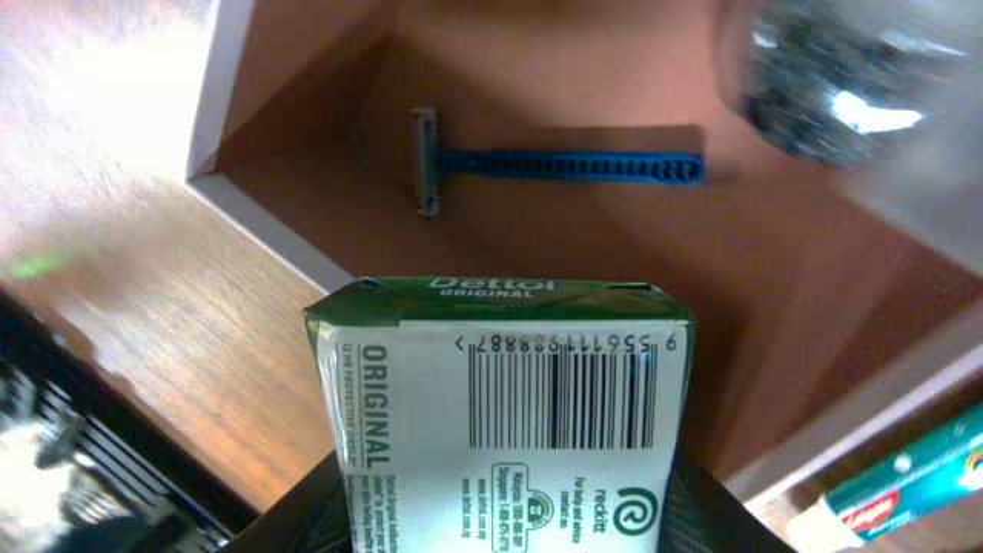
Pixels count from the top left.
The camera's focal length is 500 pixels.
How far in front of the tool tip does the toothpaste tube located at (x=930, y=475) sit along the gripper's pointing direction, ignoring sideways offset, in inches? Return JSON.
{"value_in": 2.7}
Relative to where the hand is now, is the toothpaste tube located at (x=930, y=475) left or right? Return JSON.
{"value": "right"}
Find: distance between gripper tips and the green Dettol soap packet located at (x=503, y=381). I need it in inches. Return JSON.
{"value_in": 1.4}
